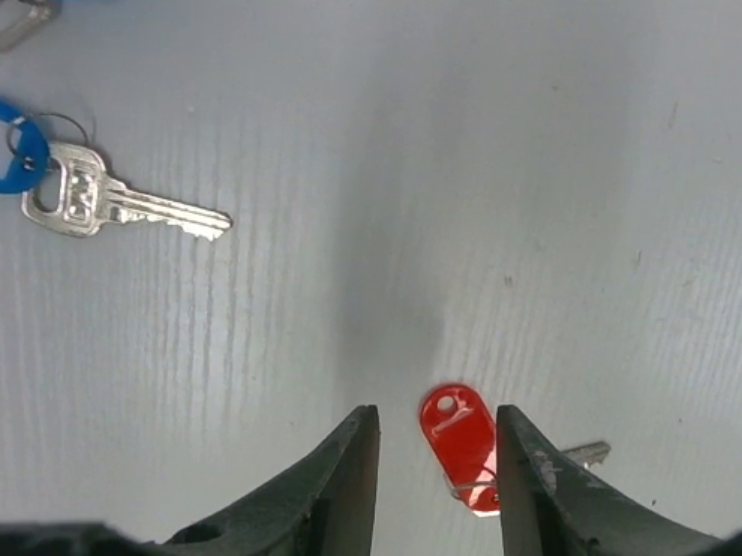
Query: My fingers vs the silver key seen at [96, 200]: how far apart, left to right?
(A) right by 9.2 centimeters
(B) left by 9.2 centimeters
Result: B
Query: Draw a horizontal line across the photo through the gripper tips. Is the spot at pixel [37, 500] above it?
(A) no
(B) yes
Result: A
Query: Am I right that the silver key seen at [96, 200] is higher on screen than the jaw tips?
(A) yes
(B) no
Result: A
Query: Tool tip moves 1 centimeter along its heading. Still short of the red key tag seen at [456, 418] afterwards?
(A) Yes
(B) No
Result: A
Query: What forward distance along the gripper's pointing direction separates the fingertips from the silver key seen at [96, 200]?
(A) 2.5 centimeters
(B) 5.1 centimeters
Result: B
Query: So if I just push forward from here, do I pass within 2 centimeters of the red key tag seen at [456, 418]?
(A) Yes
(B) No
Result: B
